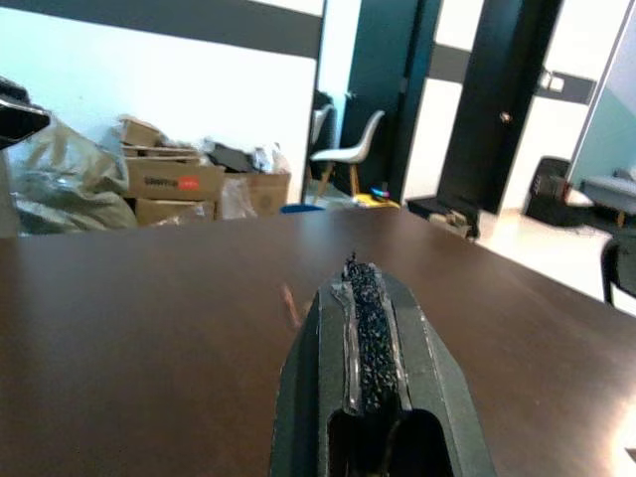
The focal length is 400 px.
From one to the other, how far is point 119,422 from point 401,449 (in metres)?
0.260

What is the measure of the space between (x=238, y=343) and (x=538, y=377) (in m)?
0.266

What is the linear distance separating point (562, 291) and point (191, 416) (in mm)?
483

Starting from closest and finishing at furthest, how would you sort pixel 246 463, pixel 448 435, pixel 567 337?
pixel 448 435 < pixel 246 463 < pixel 567 337

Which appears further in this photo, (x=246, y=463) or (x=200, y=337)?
(x=200, y=337)

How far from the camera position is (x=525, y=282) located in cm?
54.3

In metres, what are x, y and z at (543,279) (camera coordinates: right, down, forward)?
(0.311, 0.061, 0.558)

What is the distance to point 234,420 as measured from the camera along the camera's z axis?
10.80 inches

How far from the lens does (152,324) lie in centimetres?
36.3

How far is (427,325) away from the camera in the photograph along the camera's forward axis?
0.083 m

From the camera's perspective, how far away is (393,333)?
0.077 meters

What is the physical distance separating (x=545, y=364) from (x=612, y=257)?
2.029 ft

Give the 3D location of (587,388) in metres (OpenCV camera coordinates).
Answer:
(0.235, 0.133, 0.352)

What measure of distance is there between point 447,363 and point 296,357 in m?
0.028

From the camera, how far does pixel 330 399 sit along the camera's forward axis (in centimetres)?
6.5

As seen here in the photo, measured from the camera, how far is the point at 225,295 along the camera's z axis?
42.2 cm

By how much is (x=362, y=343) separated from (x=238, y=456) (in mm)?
218

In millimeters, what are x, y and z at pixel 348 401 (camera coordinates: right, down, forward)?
(5, 27, 65)

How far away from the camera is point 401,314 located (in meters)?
0.083

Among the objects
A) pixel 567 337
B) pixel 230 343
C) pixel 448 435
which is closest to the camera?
pixel 448 435

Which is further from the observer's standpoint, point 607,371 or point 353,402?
point 607,371

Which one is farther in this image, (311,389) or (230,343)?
(230,343)

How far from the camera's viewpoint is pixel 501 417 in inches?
12.05
